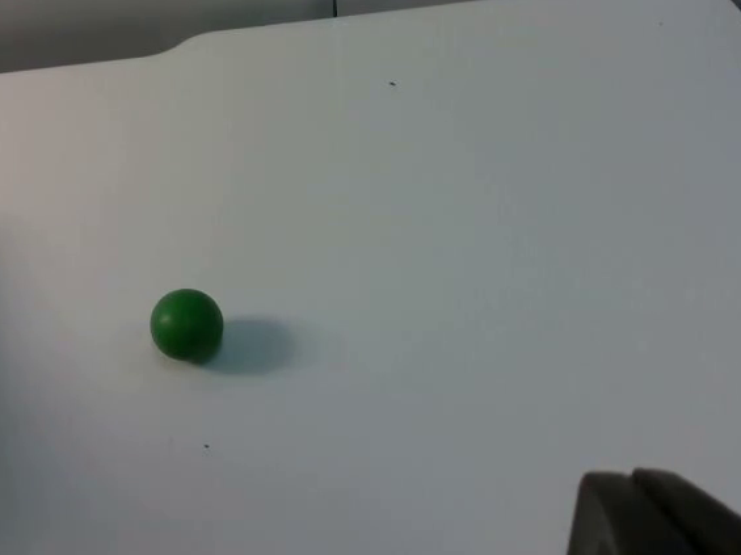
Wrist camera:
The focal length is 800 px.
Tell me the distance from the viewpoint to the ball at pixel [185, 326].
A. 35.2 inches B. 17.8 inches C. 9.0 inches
B
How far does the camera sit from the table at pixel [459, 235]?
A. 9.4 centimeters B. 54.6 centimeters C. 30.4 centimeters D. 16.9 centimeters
B
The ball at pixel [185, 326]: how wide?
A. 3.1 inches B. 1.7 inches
B
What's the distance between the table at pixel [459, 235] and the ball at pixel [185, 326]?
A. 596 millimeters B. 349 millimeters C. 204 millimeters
C
